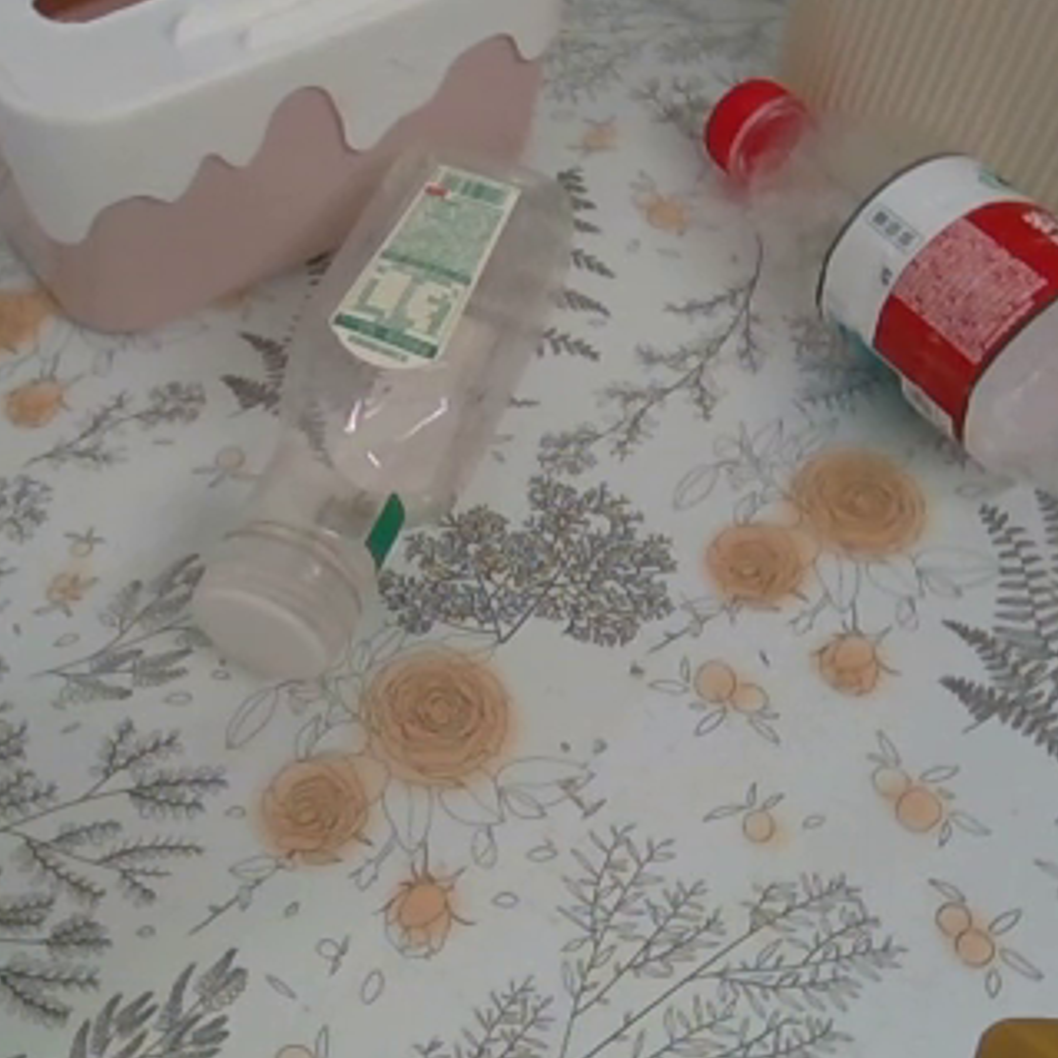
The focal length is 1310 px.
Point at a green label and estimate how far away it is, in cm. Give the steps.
Position in the image: (396, 316)
Endpoints: (383, 245), (472, 290)
Size in the image = √((472 - 383)² + (290 - 245)²) = 100 px
Real size ≈ 2.8 cm
Distance = focal length × real size / size in the image = 1310 × 2.8 / 100 = 36.7 cm
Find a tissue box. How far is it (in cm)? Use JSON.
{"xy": [190, 18], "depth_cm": 37.0}
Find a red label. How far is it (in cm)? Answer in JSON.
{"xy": [1009, 257], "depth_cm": 34.8}
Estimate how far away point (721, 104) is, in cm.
44.1
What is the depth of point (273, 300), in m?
0.432
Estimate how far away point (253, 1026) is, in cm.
31.1
